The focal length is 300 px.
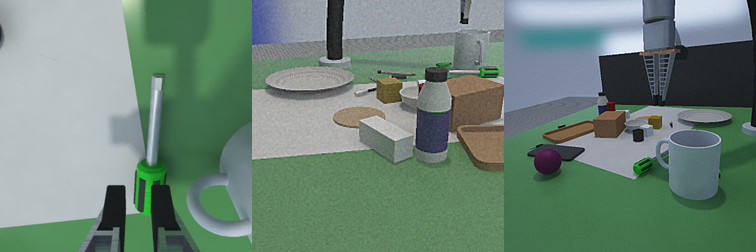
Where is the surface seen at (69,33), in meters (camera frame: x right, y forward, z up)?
(-0.044, 0.229, 0.071)

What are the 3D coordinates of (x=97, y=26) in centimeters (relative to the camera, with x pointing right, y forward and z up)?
(-2.2, 22.6, 7.6)

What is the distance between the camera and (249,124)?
24.9 centimetres

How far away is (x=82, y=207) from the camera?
0.29 m

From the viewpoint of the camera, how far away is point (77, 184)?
0.929ft

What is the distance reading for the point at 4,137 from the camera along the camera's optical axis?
0.27m

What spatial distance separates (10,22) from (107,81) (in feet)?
0.28

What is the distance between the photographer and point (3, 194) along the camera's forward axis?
0.957 ft

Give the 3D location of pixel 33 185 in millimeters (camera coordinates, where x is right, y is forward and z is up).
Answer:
(-89, 286, -57)

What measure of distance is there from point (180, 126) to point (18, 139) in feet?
0.47

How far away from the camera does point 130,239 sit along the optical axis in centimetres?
30.8

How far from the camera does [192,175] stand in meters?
0.27

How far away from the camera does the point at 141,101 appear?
249 millimetres

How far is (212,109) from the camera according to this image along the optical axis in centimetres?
24.8
